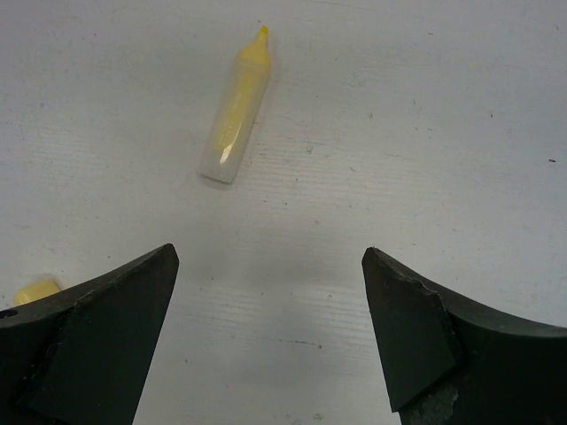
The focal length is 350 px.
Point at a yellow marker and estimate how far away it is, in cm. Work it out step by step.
Position in the image: (236, 112)
Endpoints: (214, 179), (266, 26)
Span in the image = sqrt((266 - 214)**2 + (179 - 26)**2) = 162 px
Physical span ~ 10.4 cm
Distance from the camera = focal length * physical span / span in the image = 350 * 10.4 / 162 = 22.5 cm
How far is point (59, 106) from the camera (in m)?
0.228
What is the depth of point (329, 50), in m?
0.230
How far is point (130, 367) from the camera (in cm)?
10.7
